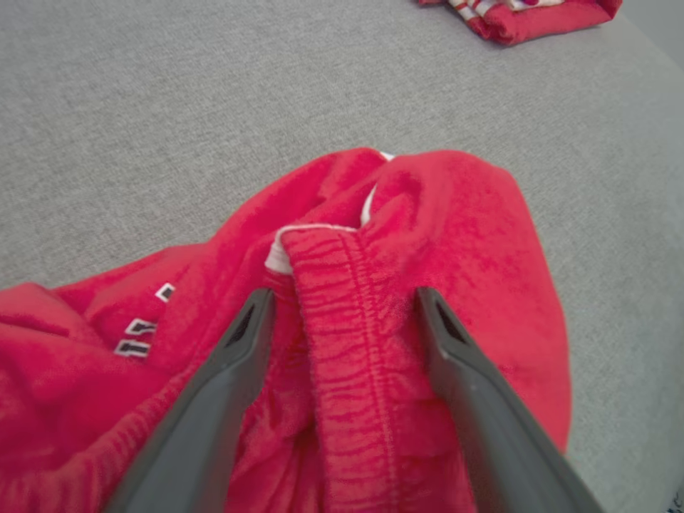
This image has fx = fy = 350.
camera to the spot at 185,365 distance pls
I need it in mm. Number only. 98
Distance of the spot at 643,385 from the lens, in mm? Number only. 175
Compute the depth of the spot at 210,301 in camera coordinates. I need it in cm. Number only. 10.3
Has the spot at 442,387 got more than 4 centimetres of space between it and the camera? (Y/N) Y.
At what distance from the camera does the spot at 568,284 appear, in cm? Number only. 17.5
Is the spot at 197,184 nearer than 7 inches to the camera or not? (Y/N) Y.
